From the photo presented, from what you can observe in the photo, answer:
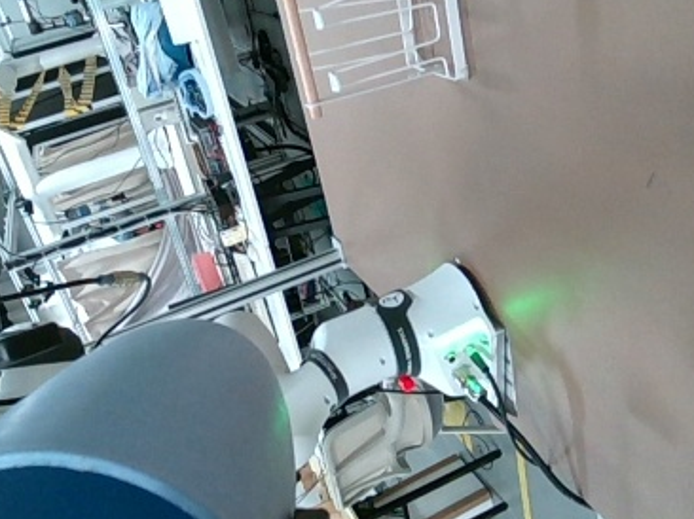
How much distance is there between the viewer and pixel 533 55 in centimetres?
76.1

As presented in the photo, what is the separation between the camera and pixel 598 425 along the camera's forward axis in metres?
0.891

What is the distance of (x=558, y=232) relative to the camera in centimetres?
82.8

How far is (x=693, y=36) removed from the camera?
22.03 inches

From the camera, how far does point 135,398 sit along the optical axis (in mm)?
140

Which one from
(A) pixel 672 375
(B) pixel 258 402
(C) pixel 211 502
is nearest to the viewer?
(C) pixel 211 502

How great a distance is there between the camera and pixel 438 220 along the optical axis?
3.746ft

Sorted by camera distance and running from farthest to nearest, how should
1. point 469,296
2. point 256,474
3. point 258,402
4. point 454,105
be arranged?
point 469,296 → point 454,105 → point 258,402 → point 256,474

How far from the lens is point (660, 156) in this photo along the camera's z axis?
2.082ft

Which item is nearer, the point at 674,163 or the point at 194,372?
the point at 194,372

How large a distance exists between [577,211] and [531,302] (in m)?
0.198

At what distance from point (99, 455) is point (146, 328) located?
0.216ft

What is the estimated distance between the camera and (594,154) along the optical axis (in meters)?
0.718

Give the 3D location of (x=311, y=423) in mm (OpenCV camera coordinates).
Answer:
(-51, 235, 1045)

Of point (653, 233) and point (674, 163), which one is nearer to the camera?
point (674, 163)

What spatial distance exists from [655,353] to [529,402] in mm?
342

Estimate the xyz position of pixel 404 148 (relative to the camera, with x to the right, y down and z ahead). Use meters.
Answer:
(0.091, -0.176, 1.177)

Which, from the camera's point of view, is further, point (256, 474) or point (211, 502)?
point (256, 474)

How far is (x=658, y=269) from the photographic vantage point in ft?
2.253

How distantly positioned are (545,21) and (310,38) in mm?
449

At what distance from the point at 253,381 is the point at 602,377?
0.747m

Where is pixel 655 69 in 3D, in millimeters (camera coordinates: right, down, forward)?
(251, -156, 606)

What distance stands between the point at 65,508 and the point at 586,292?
0.721m
